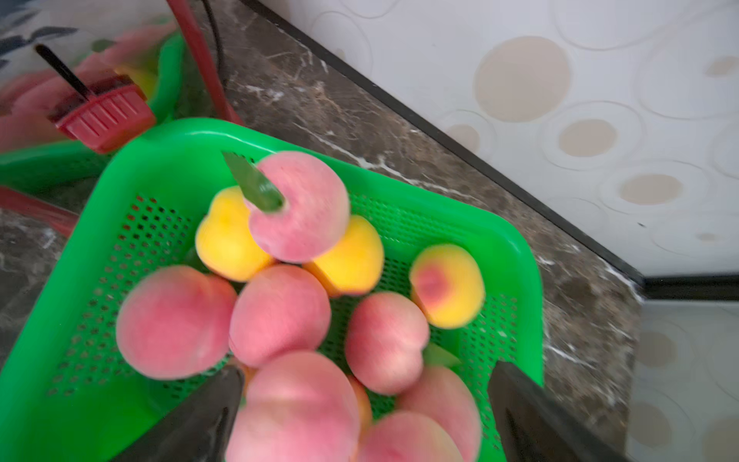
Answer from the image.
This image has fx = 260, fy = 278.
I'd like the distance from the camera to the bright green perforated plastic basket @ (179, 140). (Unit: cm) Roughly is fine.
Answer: 20 cm
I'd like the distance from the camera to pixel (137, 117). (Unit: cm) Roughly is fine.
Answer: 16 cm
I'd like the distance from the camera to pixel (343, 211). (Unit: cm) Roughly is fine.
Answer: 18 cm
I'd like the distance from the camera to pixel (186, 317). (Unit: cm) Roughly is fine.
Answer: 18 cm
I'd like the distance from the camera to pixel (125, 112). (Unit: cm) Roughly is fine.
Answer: 16 cm
